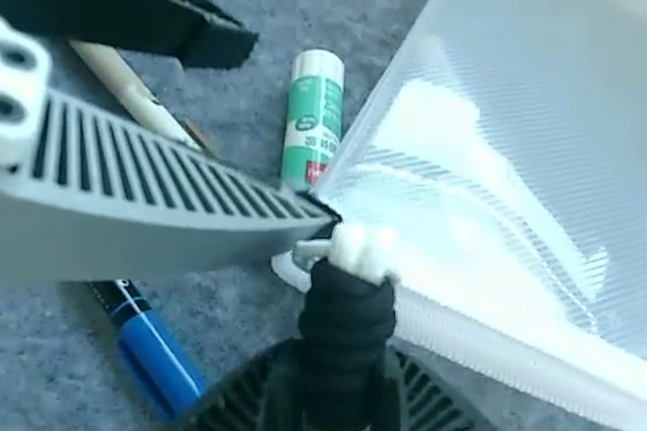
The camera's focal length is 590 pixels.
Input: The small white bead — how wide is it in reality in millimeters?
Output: 12
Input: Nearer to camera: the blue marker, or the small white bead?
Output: small white bead
